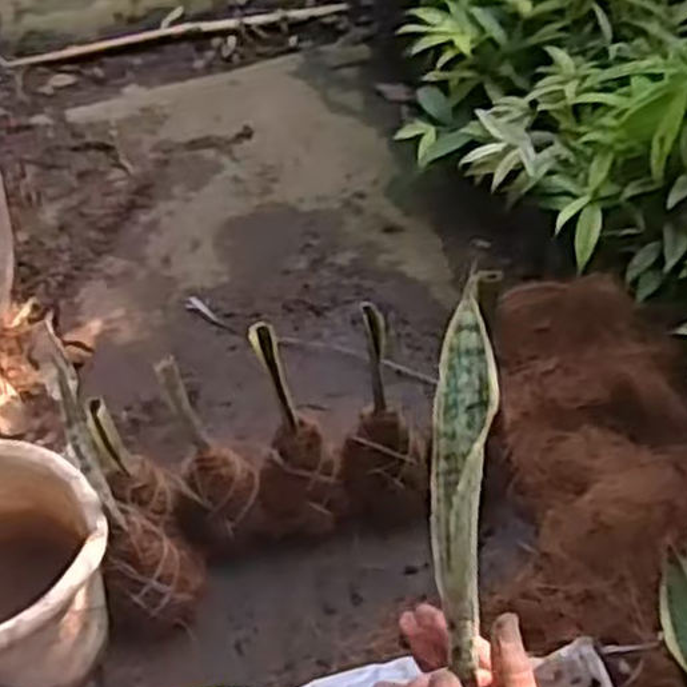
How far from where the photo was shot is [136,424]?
1.052 m

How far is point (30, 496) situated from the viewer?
2.973ft

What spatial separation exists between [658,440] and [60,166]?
900 millimetres

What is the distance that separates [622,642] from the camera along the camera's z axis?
77.0 centimetres

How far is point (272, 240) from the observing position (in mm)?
1276

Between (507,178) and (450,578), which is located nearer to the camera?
(450,578)

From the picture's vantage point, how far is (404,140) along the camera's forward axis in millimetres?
1303

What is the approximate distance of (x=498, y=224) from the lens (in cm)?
122.4

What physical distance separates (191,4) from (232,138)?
1.291 ft

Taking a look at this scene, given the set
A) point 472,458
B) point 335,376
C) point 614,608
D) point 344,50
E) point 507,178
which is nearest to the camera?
point 472,458

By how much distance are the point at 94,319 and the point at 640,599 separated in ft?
2.339

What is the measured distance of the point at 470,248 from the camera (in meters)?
1.207

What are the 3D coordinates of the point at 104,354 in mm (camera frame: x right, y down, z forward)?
(-278, 15, 1151)

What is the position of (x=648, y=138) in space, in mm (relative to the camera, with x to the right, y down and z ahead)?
(293, -193, 981)

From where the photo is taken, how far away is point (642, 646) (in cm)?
77.2

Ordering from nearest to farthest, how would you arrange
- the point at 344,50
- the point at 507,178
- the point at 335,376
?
the point at 507,178, the point at 335,376, the point at 344,50

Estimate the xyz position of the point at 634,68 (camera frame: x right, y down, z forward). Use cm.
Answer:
(28.2, -26.2, 100.2)

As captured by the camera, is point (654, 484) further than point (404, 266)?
No

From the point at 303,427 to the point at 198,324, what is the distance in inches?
13.41

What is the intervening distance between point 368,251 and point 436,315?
0.139 m

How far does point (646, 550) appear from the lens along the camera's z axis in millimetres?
810

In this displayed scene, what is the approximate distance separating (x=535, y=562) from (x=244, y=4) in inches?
47.15

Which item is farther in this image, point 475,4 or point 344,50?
point 344,50
